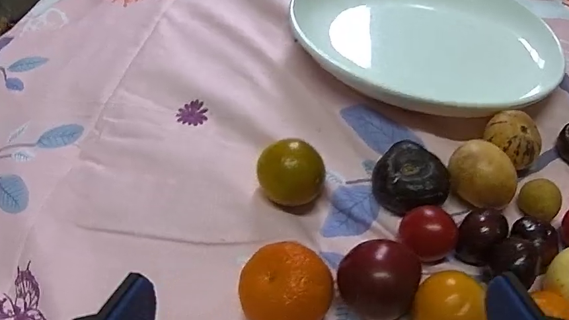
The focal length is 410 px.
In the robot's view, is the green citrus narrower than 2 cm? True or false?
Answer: false
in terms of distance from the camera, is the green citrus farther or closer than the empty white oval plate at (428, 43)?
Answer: closer
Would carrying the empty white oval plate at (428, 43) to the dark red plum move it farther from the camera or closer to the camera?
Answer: closer
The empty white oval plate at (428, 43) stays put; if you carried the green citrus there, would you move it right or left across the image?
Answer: right
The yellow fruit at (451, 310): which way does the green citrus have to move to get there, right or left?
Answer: right
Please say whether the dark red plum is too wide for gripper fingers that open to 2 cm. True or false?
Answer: true
